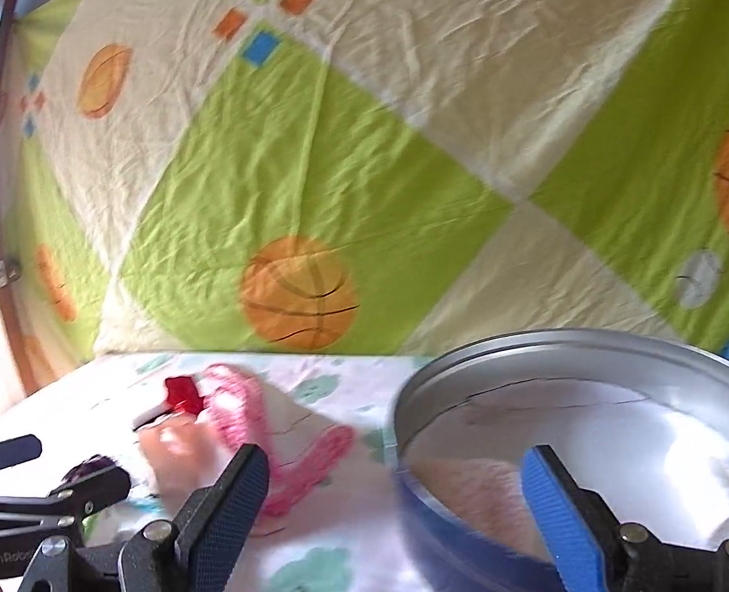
Input: Depth-wise, which is further back, point (437, 375) or point (156, 201)?
Output: Point (156, 201) is more distant.
Input: Quick check: how far is the round tin at (603, 409) from point (264, 522)?
Output: roughly 0.29 meters
Input: Give me the depth of the round tin at (603, 409).
Output: The camera is 0.29 meters from the round tin at (603, 409).
Input: What is the depth value of point (598, 409)?
Output: Maybe 0.29 meters.
Input: What's the distance from my viewpoint to point (465, 43)?
Output: I'd estimate 0.33 meters.
Input: What's nearer the camera in this picture, point (192, 409) or point (233, 68)?
Output: Point (192, 409), it seems.
Input: how far is point (233, 68) from point (156, 201) in real life
Output: About 0.20 meters apart.
Input: Quick one: depth of point (264, 522)?
Output: Close to 0.22 meters.
